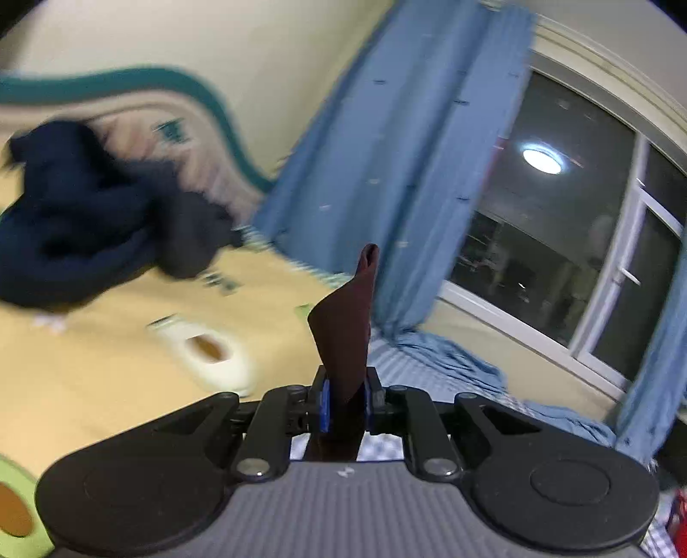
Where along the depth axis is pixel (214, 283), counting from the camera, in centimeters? approximately 41.0 centimeters
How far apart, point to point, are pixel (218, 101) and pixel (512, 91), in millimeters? approximately 1221 millimeters
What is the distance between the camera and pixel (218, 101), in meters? approximately 0.923 meters
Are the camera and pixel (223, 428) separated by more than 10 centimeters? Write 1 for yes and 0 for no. 0
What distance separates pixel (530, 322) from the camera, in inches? approximately 53.1 inches
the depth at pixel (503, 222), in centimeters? approximately 138.6 centimeters
